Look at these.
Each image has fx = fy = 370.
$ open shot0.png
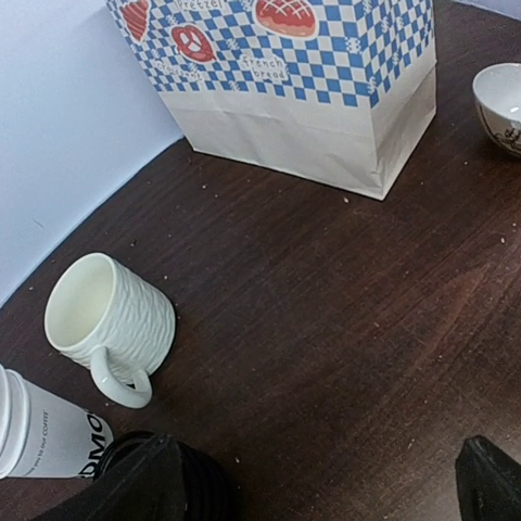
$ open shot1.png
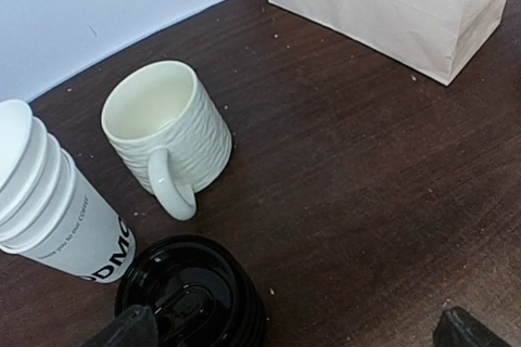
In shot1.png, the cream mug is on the left.
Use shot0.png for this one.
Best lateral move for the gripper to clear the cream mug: right.
